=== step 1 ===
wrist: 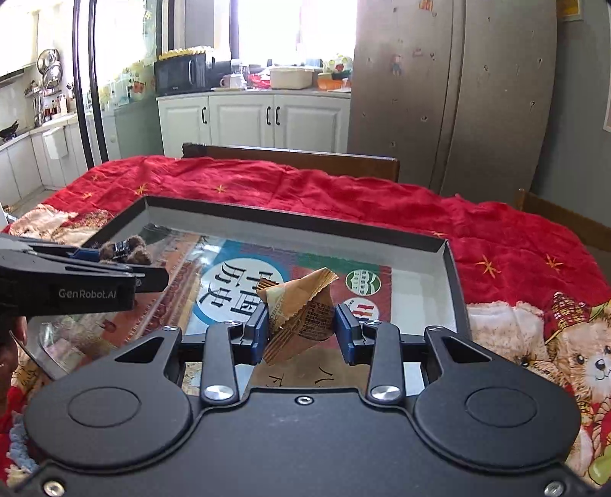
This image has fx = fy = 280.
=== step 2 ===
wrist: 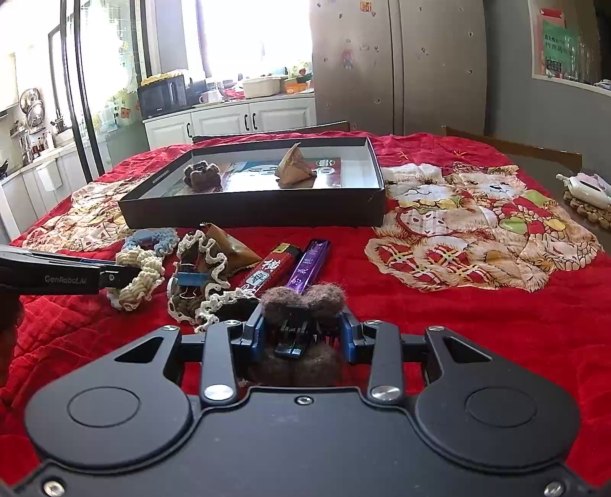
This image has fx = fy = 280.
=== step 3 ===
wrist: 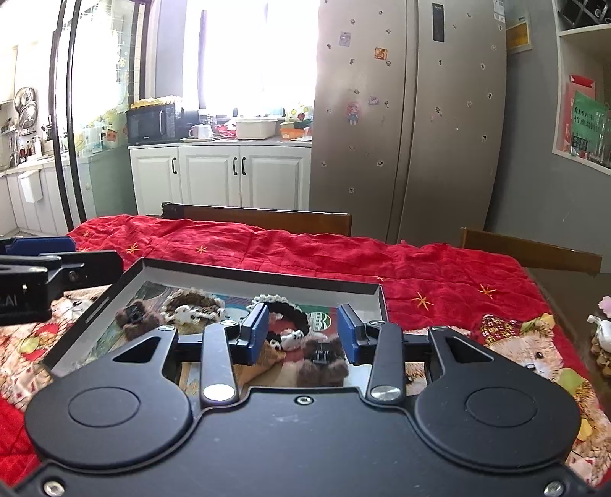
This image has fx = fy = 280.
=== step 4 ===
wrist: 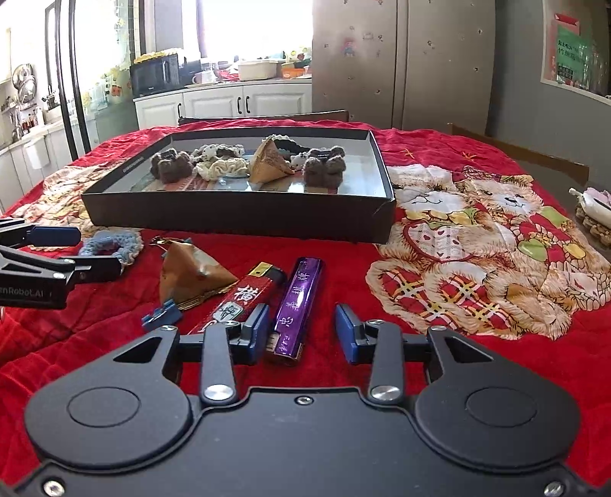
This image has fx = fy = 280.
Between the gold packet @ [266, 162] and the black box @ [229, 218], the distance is 94 mm.
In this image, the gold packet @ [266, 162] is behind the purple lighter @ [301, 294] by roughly 126 mm.
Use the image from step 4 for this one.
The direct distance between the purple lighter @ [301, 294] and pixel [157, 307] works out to 101 mm.
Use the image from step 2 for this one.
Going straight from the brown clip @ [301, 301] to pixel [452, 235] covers 199 mm.
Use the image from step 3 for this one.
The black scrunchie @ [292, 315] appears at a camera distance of 302 mm.
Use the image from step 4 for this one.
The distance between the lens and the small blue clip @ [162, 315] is 157 mm.
